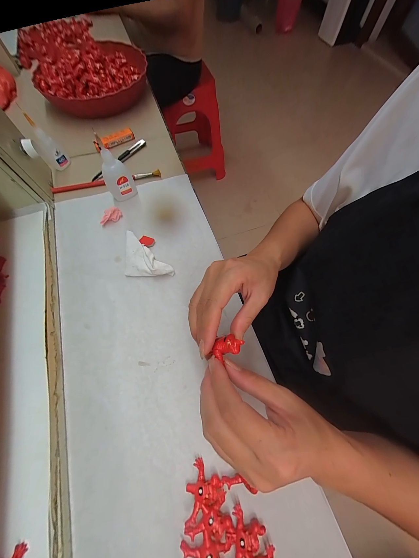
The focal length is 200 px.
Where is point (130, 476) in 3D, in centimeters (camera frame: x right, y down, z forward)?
(-8.7, 21.6, 21.6)

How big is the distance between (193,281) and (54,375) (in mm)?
208

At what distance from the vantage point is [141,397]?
24.5 cm

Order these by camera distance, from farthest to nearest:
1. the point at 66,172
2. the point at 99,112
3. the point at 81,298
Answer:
the point at 99,112 > the point at 66,172 > the point at 81,298

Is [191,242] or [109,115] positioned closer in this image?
[191,242]

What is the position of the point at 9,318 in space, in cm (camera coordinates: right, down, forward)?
(-26.1, 5.2, 26.5)

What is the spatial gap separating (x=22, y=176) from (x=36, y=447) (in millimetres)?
354

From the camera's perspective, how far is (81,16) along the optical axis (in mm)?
619

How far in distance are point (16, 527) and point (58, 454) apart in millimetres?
57

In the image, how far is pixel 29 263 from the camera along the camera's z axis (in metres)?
0.30

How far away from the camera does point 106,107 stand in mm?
439

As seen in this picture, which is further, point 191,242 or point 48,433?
point 191,242

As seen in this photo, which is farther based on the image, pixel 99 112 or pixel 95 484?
pixel 99 112

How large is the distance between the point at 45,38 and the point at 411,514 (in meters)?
1.12

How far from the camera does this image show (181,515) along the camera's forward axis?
0.665 feet

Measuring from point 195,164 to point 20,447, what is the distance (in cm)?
137.3

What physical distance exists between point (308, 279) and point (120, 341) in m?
0.26

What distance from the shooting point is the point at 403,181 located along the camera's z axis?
17.3cm

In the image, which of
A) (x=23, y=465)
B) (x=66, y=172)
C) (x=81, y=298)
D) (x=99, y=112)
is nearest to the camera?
(x=23, y=465)

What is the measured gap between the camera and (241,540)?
0.19 meters

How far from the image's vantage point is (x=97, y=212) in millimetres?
364

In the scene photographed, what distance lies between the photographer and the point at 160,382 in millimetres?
252

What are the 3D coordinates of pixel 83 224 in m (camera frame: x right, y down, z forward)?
(-0.218, -0.094, 0.354)
